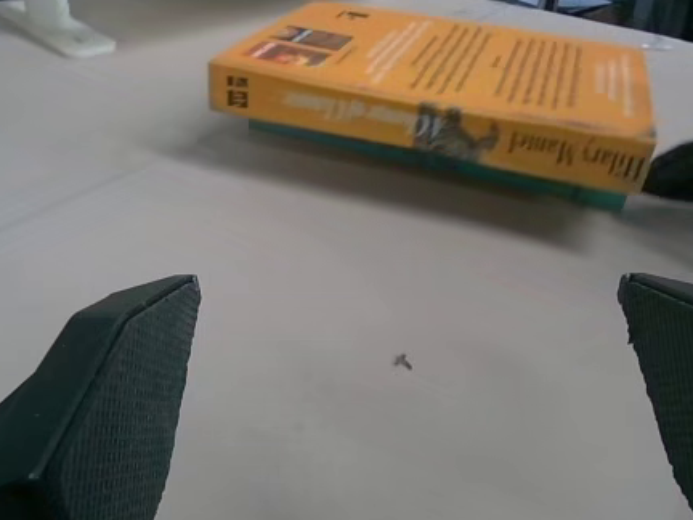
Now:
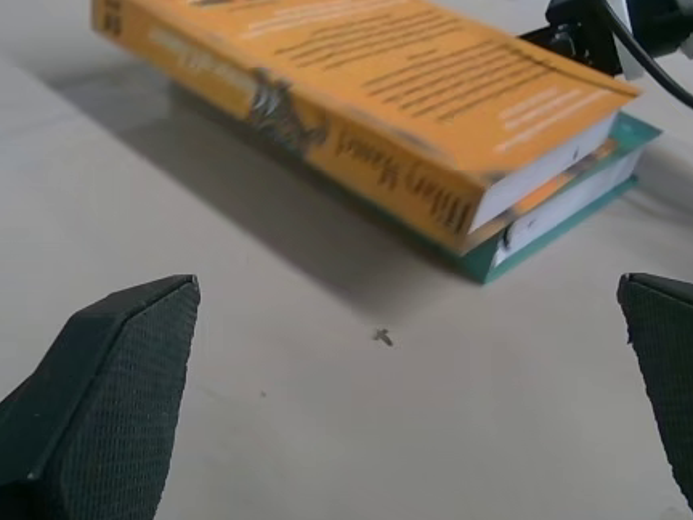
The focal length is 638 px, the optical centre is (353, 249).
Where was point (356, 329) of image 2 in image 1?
[383, 359]
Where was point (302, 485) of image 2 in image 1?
[354, 510]
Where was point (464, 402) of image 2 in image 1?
[492, 414]
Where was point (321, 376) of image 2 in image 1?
[357, 407]
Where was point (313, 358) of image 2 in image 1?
[347, 391]
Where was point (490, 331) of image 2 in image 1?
[507, 344]
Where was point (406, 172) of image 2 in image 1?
moved
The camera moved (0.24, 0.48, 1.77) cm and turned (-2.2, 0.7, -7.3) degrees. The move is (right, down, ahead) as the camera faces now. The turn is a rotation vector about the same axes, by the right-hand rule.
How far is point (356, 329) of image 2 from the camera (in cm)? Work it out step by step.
Same point in image 1: (383, 359)
Lens distortion: small
Corrected for the turn = (383, 359) rotated by (2.2, -0.7, 7.3) degrees = (362, 336)
Shift in y = 336 - 329 = 7 px, too small to triangulate
Depth by eye ~ 22.7 cm
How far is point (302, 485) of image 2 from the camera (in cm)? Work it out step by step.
Same point in image 1: (354, 510)
Lens distortion: small
Corrected for the turn = (354, 510) rotated by (2.2, -0.7, 7.3) degrees = (315, 480)
Shift in x = 315 - 302 = 13 px
Pixels from centre = 315 - 353 = -38 px
Depth = (focal length * move right - pixels from centre * move ahead) / shift = (638 * 0.24 - (-38) * 1.77) / 13 = (153.12 - (-67.26)) / 13 = 220.38 / 13 = 17.0 cm
